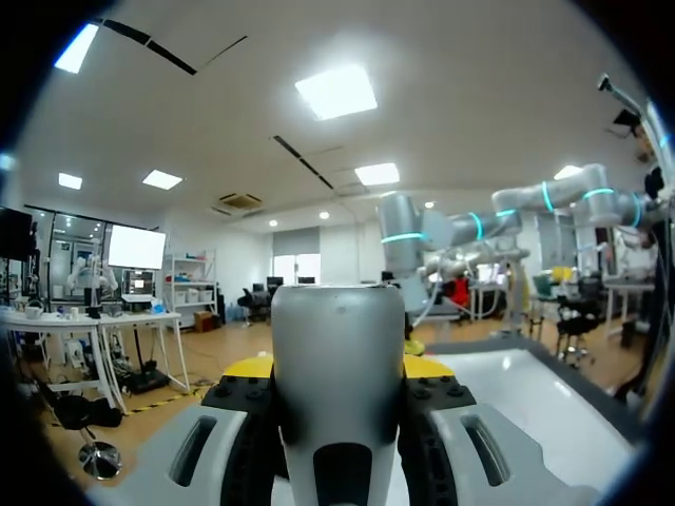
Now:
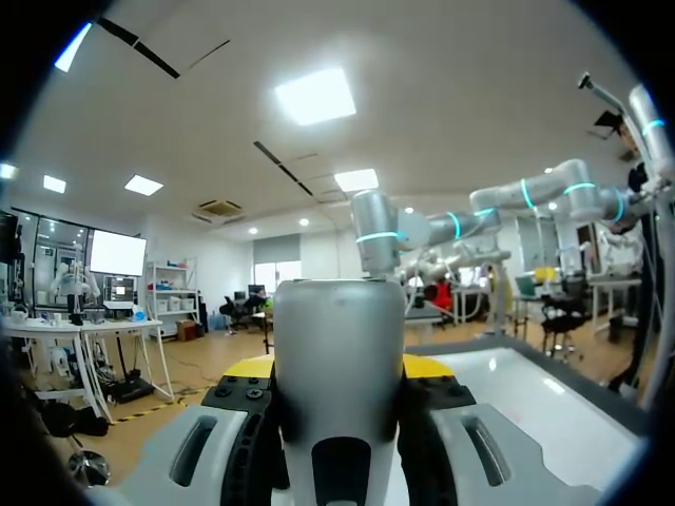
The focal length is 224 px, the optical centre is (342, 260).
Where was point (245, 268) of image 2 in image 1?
[264, 260]
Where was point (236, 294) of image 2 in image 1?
[255, 286]
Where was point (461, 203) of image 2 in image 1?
[483, 199]
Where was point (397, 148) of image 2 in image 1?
[417, 143]
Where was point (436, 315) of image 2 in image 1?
[453, 312]
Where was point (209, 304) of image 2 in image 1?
[227, 295]
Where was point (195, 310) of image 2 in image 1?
[213, 302]
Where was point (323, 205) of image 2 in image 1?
[343, 198]
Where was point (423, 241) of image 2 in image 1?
[446, 243]
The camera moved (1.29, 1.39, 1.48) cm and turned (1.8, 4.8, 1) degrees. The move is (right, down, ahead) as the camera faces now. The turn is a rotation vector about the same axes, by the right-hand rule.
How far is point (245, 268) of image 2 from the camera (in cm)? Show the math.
Match in image 1: (264, 260)
Lens distortion: too large to triangulate
Depth by eye ≈ 565.1 cm
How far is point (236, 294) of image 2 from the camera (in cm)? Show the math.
Match in image 1: (255, 286)
Lens distortion: too large to triangulate
Depth by eye ≈ 523.4 cm
